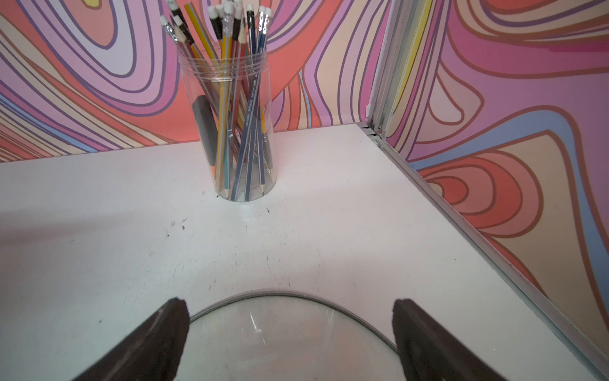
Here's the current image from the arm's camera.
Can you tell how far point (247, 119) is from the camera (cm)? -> 24.0 centimeters
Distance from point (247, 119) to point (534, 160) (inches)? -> 11.9 inches
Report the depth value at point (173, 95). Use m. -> 0.376 meters
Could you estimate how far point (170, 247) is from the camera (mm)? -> 226 millimeters
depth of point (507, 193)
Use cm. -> 24.4 centimeters
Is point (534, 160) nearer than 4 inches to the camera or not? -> no
